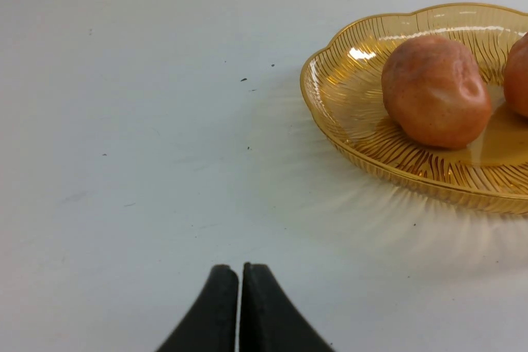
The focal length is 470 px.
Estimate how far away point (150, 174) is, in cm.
34.0
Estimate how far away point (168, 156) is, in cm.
35.4
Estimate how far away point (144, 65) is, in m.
0.46
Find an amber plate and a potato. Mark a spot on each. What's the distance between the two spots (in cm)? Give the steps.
Amber plate: pixel (493, 177), depth: about 30.4 cm
Potato: pixel (436, 98), depth: about 29.3 cm
Offset across the image: about 6.5 cm
Depth offset = 30.4 - 29.3 = 1.1 cm
Distance = sqrt(offset across the image^2 + depth offset^2) = sqrt(6.5^2 + 1.1^2) = 6.6 cm
